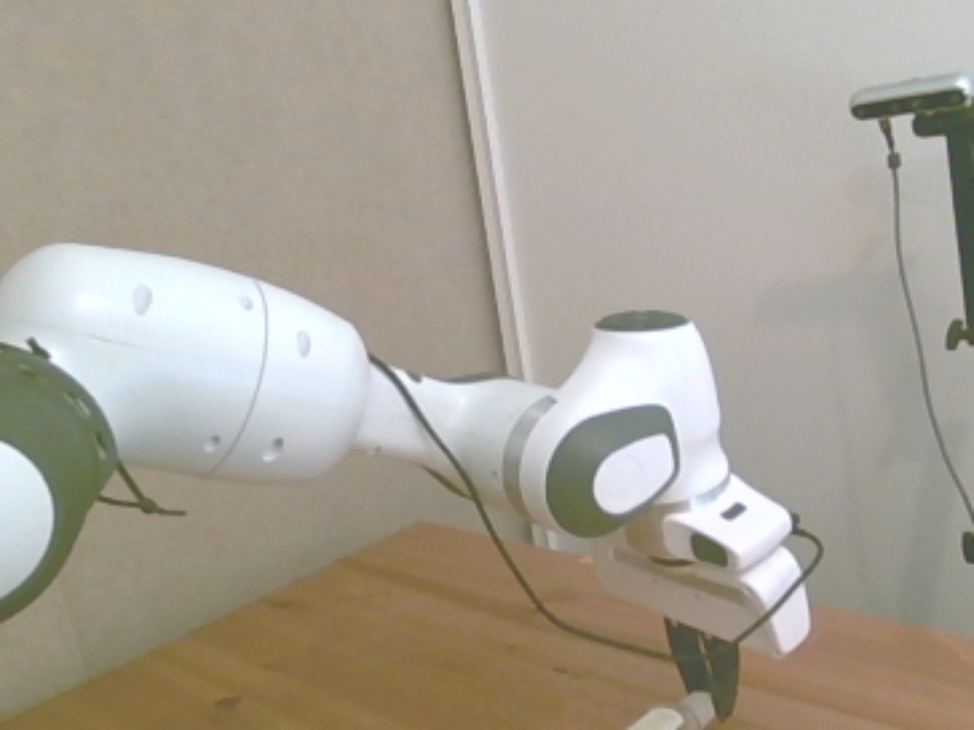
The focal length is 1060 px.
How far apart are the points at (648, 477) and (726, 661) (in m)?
0.214
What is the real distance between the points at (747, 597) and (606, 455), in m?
0.169
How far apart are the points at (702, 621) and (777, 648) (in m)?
0.073
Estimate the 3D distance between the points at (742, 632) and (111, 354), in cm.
48.5
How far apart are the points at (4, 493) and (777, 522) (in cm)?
50.3
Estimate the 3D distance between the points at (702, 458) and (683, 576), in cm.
10.8
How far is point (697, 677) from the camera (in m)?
0.856
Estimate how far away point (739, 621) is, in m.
0.773
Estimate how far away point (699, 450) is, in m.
0.748
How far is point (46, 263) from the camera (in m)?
0.476
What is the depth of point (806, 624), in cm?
76.0
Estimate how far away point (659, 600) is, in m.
0.838
